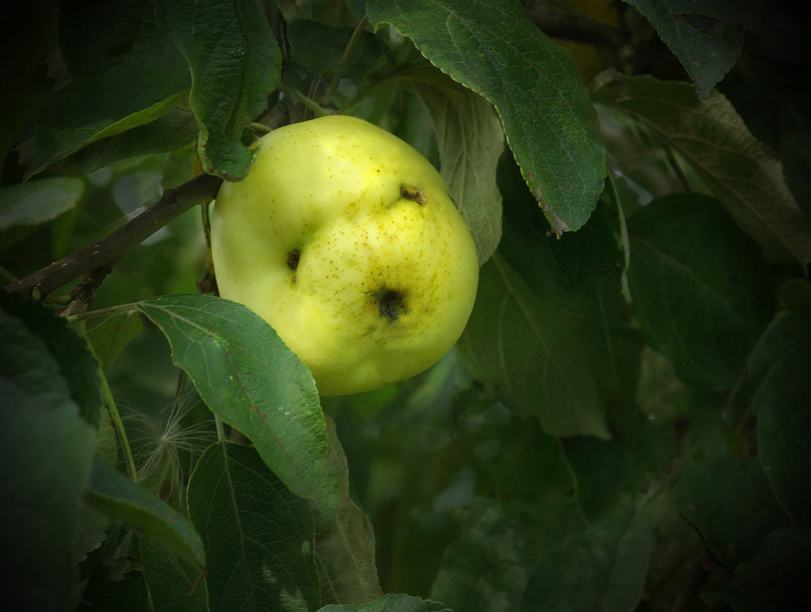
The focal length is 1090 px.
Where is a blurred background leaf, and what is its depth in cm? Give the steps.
Pixel: (697, 288)
Opposite edges: (669, 195), (728, 388)
Size in the image = sqrt((728 - 669)^2 + (388 - 195)^2) = 202 px
Real size ≈ 6.5 cm
Depth = focal length * real size / size in the image = 1090 * 6.5 / 202 = 35.1 cm
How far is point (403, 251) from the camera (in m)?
0.246
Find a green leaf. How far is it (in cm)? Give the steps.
Pixel: (576, 275)
Opposite edges: (506, 156), (630, 399)
Size in the image = sqrt((630 - 506)^2 + (399 - 156)^2) = 273 px
Real size ≈ 7.8 cm
Depth = focal length * real size / size in the image = 1090 * 7.8 / 273 = 31.1 cm
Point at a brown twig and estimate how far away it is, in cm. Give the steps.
Pixel: (118, 239)
Opposite edges: (10, 291), (221, 179)
Size in the image = sqrt((221 - 10)^2 + (291 - 179)^2) = 239 px
Real size ≈ 5.5 cm
Depth = focal length * real size / size in the image = 1090 * 5.5 / 239 = 25.1 cm
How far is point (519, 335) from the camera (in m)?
0.362
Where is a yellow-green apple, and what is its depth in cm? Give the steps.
Pixel: (347, 251)
Opposite edges: (260, 140), (435, 361)
Size in the image = sqrt((435 - 260)^2 + (361 - 140)^2) = 282 px
Real size ≈ 6.5 cm
Depth = focal length * real size / size in the image = 1090 * 6.5 / 282 = 25.1 cm
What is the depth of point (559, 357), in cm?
36.2
